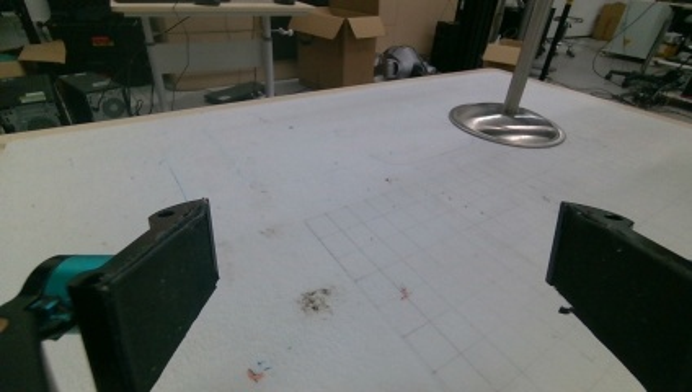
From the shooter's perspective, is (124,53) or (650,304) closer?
(650,304)

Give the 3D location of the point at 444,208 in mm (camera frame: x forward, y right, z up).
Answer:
(305, 85, -10)

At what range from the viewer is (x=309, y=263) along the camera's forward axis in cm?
24.1

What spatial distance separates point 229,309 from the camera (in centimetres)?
20.6

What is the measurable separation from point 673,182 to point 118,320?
1.621ft

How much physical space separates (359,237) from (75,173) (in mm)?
265

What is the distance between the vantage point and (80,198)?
11.37 inches

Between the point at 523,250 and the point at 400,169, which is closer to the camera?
the point at 523,250

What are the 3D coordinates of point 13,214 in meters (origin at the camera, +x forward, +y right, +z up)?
(0.266, -0.252, -0.014)

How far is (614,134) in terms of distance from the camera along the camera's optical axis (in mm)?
472

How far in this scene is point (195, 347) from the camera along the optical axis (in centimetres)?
18.5

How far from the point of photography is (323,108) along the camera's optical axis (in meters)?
0.491

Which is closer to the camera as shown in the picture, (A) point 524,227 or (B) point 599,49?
(A) point 524,227

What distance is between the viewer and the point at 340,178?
336 mm

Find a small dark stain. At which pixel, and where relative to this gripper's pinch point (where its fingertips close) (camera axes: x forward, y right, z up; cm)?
(315,299), offset (10.2, -2.8, -5.6)

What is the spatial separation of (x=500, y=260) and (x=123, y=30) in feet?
8.830

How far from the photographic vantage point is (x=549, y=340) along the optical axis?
0.201 metres

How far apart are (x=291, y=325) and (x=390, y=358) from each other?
5.8 cm
